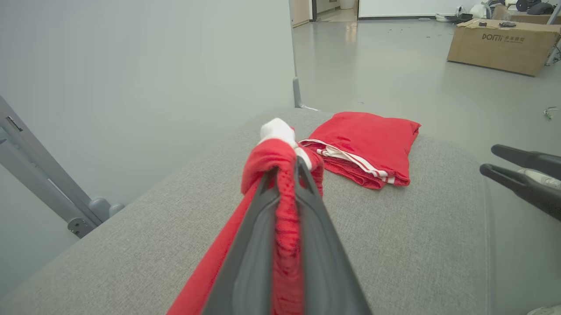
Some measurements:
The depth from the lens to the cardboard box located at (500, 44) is 135.4cm.
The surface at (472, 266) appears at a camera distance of 23.3cm.
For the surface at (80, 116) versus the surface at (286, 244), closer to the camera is the surface at (286, 244).
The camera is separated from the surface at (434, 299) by 20.7cm.
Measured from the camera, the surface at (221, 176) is 37.1cm away.
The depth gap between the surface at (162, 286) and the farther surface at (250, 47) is 61.8cm.
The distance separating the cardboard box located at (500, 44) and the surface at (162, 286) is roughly 215.5cm.
